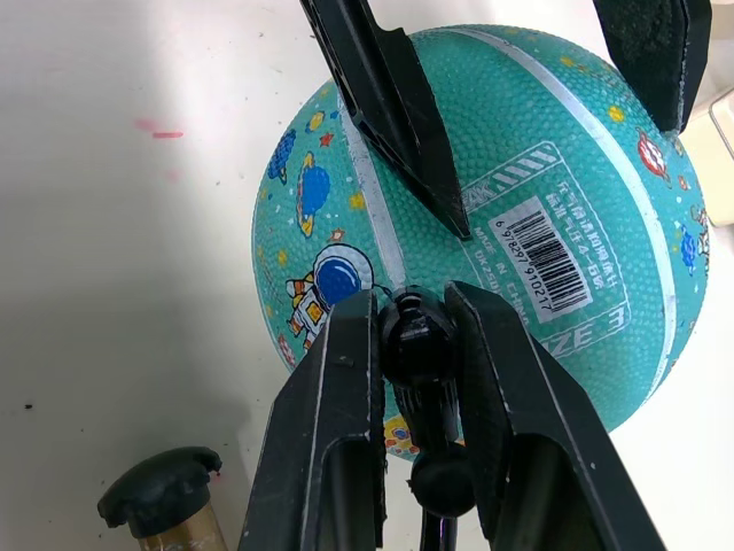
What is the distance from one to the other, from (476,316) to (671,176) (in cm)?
7.5

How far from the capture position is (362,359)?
0.232 ft

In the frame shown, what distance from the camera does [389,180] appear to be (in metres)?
0.11

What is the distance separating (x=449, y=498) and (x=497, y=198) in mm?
67

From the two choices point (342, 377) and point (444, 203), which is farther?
point (444, 203)

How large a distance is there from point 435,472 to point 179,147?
7.06 inches

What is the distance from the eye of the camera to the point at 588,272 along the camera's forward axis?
0.341 ft

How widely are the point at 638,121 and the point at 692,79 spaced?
0.02 metres

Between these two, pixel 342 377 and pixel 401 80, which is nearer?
pixel 342 377

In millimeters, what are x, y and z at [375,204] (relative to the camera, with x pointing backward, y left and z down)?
(-111, -2, -17)

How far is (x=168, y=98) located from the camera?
0.20m

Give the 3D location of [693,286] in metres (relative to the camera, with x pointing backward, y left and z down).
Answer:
(-0.116, -0.086, 0.003)

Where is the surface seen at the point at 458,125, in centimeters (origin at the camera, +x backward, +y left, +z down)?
(-11.0, -2.2, -3.6)

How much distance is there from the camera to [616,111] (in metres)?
0.11

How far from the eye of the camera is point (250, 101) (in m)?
0.22

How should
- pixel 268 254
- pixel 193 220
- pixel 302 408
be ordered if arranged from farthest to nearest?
1. pixel 193 220
2. pixel 268 254
3. pixel 302 408

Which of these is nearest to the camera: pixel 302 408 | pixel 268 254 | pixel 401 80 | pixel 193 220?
pixel 302 408

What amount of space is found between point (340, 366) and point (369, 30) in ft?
0.24

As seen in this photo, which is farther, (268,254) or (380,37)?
(268,254)

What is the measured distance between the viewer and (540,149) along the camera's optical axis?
0.347 ft

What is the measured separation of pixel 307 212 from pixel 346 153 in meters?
0.02

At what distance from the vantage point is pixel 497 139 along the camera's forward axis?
0.11 metres

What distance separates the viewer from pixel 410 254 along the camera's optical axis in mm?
109
